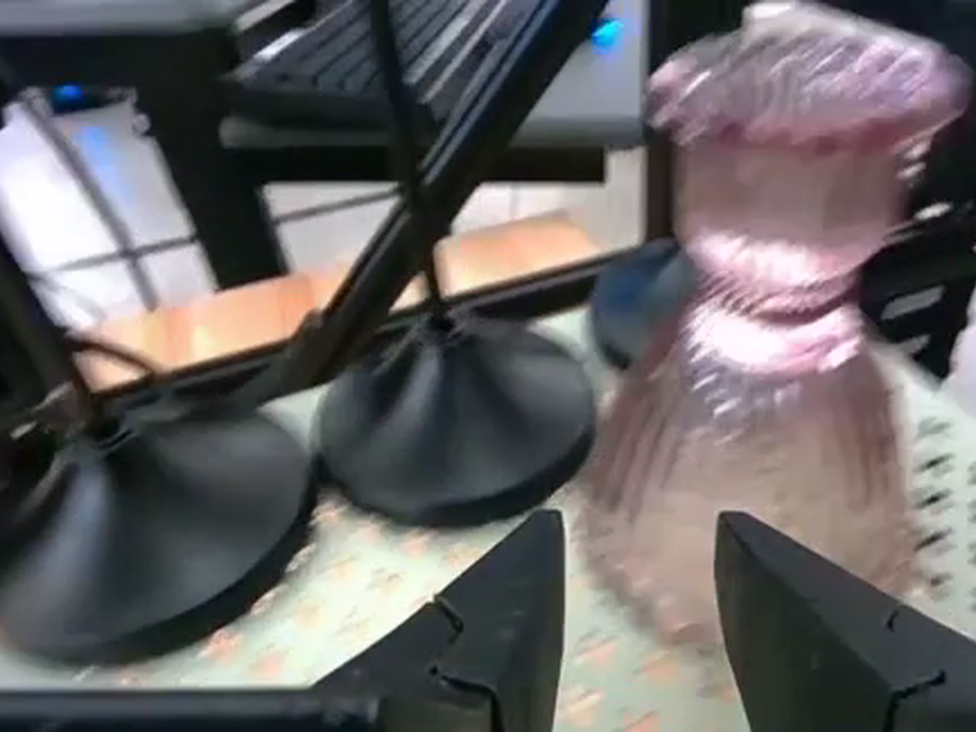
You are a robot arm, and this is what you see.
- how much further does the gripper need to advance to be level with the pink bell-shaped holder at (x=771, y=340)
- 0.019 m
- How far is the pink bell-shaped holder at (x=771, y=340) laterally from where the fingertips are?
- Right: 0.021 m
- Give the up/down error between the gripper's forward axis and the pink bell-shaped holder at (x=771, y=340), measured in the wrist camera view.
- Up: 0.026 m
